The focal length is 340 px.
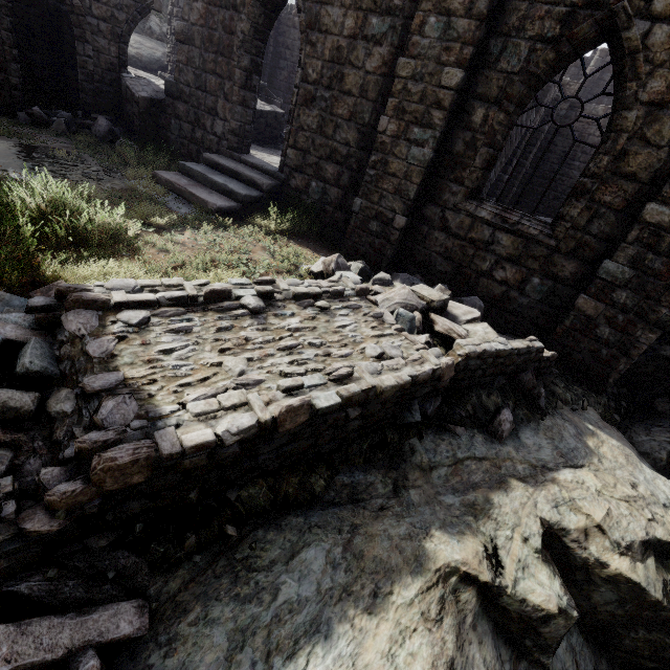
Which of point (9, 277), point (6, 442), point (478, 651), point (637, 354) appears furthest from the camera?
point (637, 354)

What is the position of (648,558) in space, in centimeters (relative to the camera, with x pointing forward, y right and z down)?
(369, 345, 246)

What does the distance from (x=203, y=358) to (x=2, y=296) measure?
90.0 inches

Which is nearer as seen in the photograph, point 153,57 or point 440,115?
point 440,115

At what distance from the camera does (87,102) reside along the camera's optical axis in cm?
1108

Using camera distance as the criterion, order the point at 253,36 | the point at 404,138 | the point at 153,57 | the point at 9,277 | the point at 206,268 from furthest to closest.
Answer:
the point at 153,57 → the point at 253,36 → the point at 404,138 → the point at 206,268 → the point at 9,277

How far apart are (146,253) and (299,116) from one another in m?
5.64

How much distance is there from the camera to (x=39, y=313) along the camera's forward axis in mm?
2729

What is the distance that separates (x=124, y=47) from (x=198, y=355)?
1374 cm

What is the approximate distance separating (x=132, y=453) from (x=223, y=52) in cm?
1087

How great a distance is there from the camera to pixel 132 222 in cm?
627

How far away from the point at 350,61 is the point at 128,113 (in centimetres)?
812

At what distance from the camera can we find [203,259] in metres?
5.58

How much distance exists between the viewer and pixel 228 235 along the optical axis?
7.21 m

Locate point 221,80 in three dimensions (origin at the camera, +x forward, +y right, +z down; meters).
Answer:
(9.17, -3.11, -6.98)

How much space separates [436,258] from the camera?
759cm

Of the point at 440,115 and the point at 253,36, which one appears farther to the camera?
the point at 253,36

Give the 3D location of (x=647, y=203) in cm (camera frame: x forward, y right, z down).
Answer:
(528, 493, -207)

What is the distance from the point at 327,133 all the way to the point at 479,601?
29.3ft

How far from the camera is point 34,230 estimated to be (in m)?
4.85

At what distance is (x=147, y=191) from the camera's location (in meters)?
7.57

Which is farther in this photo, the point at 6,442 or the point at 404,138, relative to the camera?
the point at 404,138

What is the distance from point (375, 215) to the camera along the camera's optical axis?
25.2 ft
